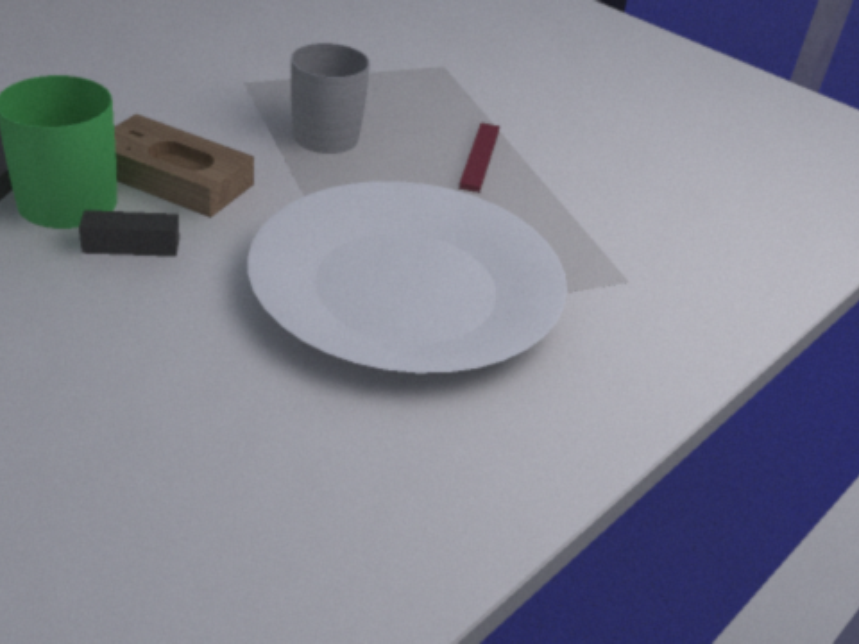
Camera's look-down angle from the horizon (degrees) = 39
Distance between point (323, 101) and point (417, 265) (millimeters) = 208
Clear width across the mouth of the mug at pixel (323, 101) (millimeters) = 72
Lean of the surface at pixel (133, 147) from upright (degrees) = 89
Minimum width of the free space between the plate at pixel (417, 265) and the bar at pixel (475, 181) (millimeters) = 44
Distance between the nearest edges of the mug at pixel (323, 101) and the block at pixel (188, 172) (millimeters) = 81
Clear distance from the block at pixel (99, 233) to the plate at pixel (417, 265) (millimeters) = 63
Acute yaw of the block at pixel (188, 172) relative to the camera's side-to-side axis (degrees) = 26
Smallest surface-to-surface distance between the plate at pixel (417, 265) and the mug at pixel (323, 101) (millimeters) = 90
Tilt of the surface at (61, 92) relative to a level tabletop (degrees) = 89
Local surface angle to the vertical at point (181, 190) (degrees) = 0
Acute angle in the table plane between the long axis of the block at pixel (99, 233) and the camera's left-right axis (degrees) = 5
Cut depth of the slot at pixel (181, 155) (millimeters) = 14
